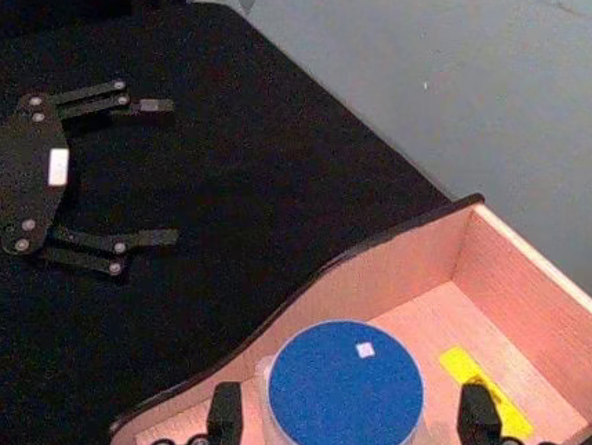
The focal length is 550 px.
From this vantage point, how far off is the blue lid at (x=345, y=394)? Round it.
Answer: 17 centimetres
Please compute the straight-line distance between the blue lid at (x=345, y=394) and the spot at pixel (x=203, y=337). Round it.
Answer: 21 centimetres
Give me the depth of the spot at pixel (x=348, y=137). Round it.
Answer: 52 centimetres
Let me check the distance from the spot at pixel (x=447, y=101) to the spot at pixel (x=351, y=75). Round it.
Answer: 14 centimetres
